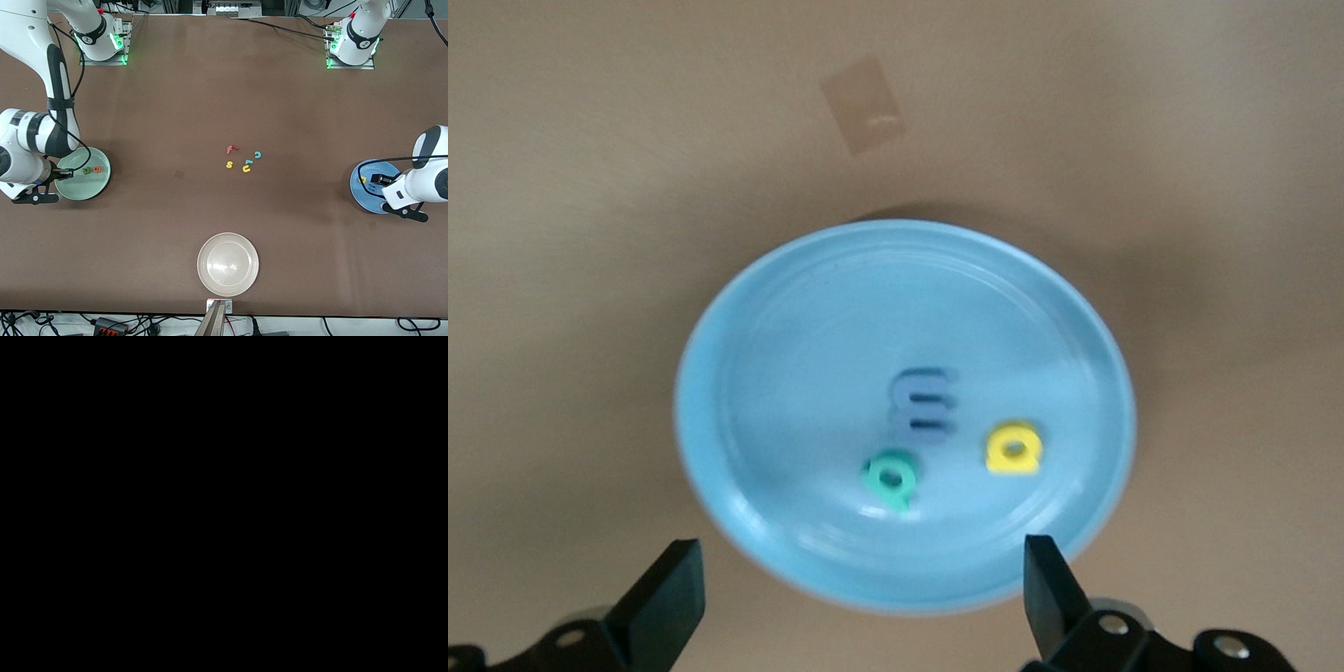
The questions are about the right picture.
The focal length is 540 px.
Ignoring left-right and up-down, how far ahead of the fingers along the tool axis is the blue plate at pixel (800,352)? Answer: Estimated 8.4 centimeters.
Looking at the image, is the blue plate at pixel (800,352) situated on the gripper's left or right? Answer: Left, I think.
